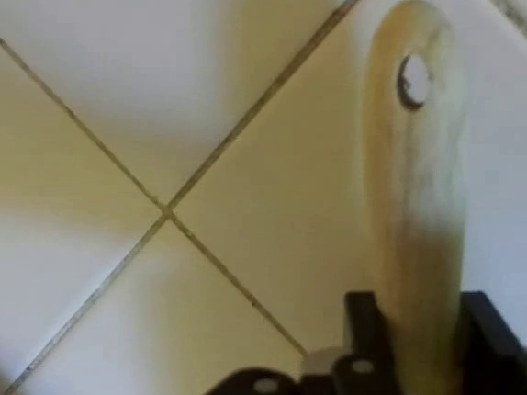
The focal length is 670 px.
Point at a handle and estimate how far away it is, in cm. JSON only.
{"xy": [414, 88], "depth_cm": 13.7}
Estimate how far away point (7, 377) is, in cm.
25.0
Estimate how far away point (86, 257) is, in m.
0.219
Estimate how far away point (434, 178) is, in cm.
14.1
